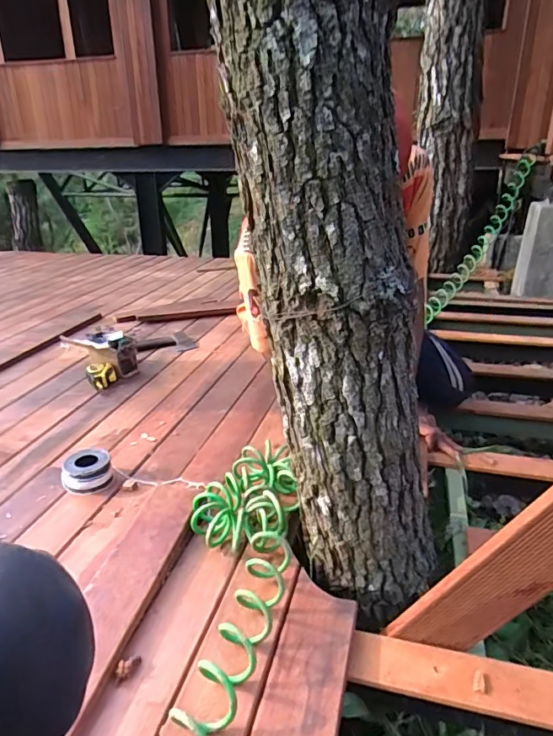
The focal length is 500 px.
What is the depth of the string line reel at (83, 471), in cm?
93.6
